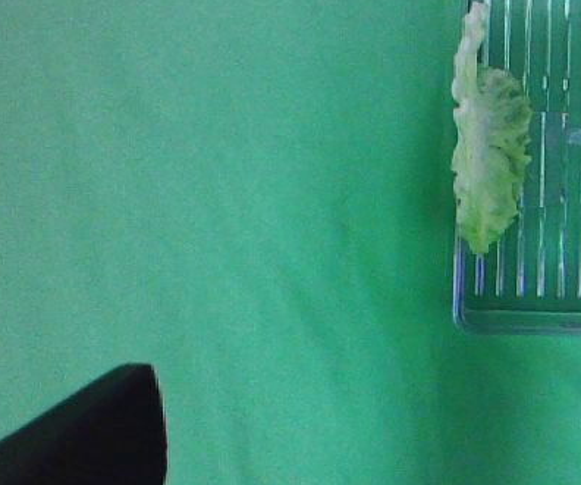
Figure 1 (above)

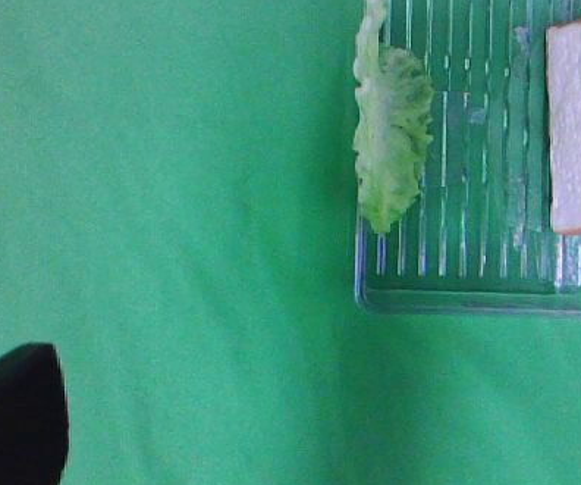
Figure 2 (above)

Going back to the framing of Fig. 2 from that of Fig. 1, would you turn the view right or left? right
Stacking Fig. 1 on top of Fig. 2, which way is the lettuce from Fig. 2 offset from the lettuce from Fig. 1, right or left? left
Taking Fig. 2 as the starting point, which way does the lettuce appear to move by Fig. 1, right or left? right
